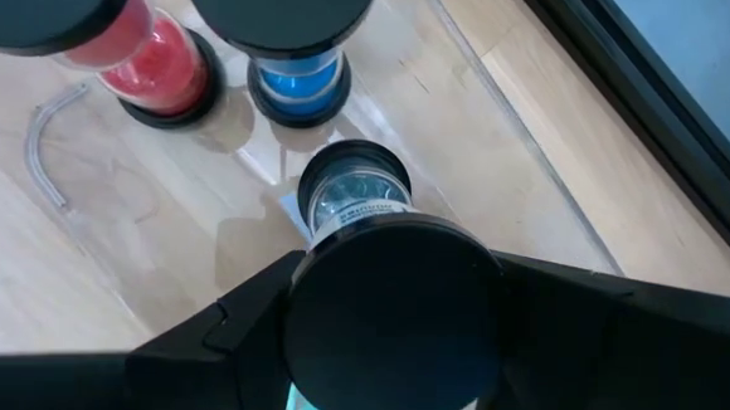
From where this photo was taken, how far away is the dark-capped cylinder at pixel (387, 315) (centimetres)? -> ~7.9 cm
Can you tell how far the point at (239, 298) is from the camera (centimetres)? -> ~7.5 cm
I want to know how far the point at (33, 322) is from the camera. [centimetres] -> ~18.0 cm
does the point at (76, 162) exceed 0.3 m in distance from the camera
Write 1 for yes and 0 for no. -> 0
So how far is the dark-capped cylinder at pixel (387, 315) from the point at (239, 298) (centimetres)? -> ~2.8 cm
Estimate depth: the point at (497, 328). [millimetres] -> ~83 mm
